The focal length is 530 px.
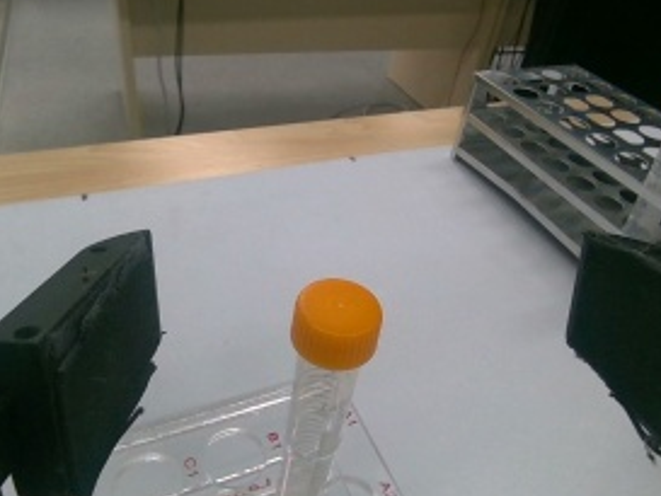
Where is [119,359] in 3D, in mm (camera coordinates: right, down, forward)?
(-32, 17, 79)

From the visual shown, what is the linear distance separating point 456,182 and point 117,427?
0.364 meters

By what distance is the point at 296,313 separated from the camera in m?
0.123

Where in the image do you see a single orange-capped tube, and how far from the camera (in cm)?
(330,385), 12.6 cm

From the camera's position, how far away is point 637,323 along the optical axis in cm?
8.7

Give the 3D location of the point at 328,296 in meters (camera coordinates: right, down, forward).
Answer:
(-0.001, 0.012, 0.126)

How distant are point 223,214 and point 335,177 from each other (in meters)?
0.095

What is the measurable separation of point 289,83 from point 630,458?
220.2 cm

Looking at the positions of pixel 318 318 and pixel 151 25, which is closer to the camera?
pixel 318 318

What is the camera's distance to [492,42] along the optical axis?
168.8 centimetres

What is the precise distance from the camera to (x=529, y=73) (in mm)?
405

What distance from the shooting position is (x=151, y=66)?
179.6 cm

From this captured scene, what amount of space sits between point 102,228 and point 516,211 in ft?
0.938

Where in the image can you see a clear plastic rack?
(209, 470)

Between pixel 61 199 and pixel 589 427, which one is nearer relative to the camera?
pixel 589 427

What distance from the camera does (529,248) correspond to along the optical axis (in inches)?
14.06

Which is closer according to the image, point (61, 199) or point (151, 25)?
point (61, 199)

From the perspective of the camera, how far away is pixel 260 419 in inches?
6.01

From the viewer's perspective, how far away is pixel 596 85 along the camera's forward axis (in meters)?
0.401
